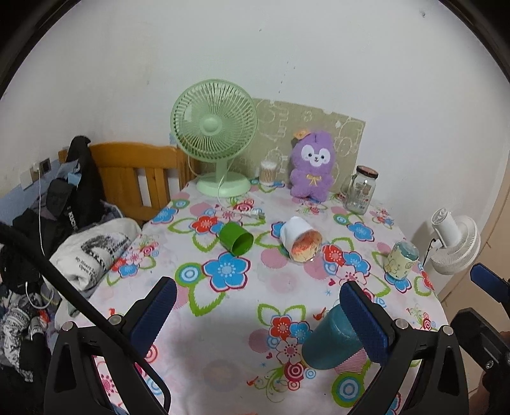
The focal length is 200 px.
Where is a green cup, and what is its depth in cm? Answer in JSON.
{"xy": [234, 237], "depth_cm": 35.0}
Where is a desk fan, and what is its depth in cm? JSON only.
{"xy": [213, 118], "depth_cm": 39.7}
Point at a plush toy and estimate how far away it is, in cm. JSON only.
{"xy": [312, 156], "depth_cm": 55.3}
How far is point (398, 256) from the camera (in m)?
0.324
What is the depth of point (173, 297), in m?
0.100
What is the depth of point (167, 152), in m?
0.635
